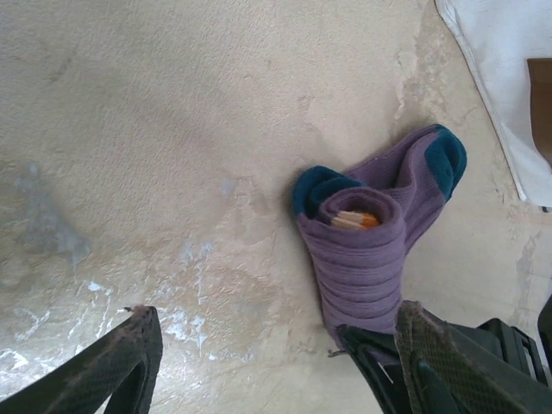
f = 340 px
Compare the surface at [21, 188] with the socks seen at [362, 250]: which one is closer to the camera?
=> surface at [21, 188]
Is the surface at [128, 18] in front of the surface at [232, 128], as seen from the camera? Return a boolean.
=> true
Estimate, in the real 3D scene, the distance from the socks seen at [362, 250] to the surface at [389, 85]. Use inches. No need to be exact. Leave out the unit.
=> 5
Report the depth value at the surface at [172, 278]. Use inches. No need to be exact. Leave out the unit.
=> 5
Who's closer to the camera, the surface at [223, 59] or the surface at [389, 85]?
=> surface at [223, 59]
